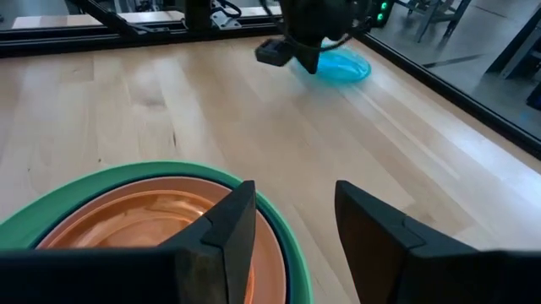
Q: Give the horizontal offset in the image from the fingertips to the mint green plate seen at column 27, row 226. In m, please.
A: Left by 0.203 meters.
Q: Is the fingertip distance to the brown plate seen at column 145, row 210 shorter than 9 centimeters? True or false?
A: False.
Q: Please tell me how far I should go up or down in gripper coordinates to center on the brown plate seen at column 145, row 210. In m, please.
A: Down by 0.075 meters.
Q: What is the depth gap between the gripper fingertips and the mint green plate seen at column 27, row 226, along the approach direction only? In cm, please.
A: 8.5 centimeters.
